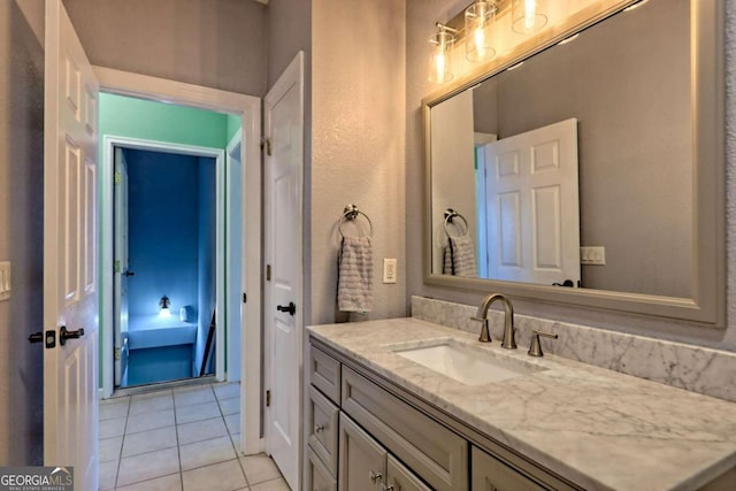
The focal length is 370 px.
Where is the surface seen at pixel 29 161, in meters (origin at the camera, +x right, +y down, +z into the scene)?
(-1.32, -0.33, 1.45)

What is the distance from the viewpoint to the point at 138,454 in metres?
2.16

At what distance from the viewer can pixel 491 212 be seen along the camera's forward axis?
1483 mm

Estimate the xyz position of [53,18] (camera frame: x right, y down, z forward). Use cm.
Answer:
(-106, -76, 125)

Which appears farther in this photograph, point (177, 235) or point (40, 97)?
point (177, 235)

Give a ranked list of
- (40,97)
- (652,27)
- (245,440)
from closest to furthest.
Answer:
(652,27) < (40,97) < (245,440)

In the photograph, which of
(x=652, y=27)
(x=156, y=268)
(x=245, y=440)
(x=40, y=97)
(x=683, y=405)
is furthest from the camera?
(x=156, y=268)

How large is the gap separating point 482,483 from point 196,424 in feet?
7.82

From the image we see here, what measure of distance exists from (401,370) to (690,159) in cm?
90

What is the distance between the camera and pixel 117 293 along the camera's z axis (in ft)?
9.80

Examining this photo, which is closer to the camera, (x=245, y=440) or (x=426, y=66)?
(x=426, y=66)

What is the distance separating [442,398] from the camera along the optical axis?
85 cm

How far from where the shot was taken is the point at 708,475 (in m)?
0.58

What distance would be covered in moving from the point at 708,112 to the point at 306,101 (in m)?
1.43

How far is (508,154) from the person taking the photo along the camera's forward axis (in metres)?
1.42

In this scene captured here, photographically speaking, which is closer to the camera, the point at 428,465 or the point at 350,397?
the point at 428,465

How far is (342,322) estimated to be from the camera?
69.1 inches

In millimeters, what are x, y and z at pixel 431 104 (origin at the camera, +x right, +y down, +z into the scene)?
(300, -664, 1751)

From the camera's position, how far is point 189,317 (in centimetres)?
531

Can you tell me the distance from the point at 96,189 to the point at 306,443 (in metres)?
1.58

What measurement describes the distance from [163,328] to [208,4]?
4036mm

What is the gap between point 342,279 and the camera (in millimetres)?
1664

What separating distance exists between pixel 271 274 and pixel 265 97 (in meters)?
1.11
